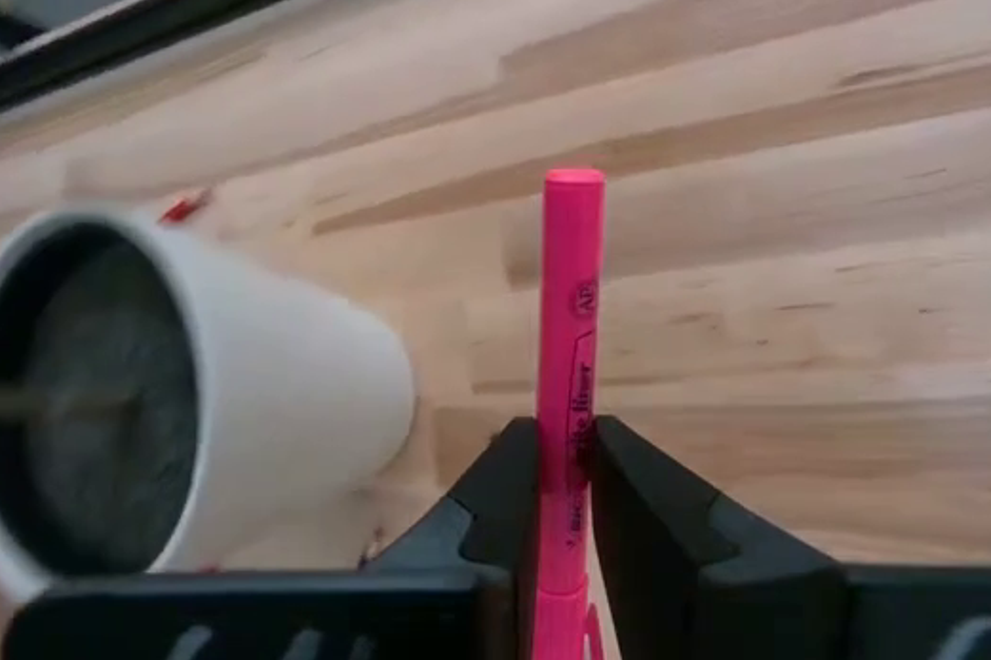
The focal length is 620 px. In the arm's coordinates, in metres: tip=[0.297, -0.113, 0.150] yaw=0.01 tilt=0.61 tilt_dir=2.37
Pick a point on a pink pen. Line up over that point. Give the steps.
Pink pen: at (571, 377)
Where the gripper would land: (711, 402)
Gap right in the image ≈ 0.003 m
Gap up in the image ≈ 0.012 m
Image right, in the arm's axes = (cos(yaw), sin(yaw)) = (cos(0.01), sin(0.01)) = (1.000, 0.010)
Image up, in the arm's axes = (-sin(yaw), cos(yaw)) = (-0.010, 1.000)
Move = gap right × image right + gap up × image up = 0.003 × (1.000, 0.010) + 0.012 × (-0.010, 1.000) = (0.003, 0.012) m
New position = tip + move = (0.297, -0.113) + (0.003, 0.012) = (0.300, -0.101) m
Distance to move = √(0.003² + 0.012²) = 0.012 m
Lined up already (within 0.02 m)? 0.012 < 0.02, so yes
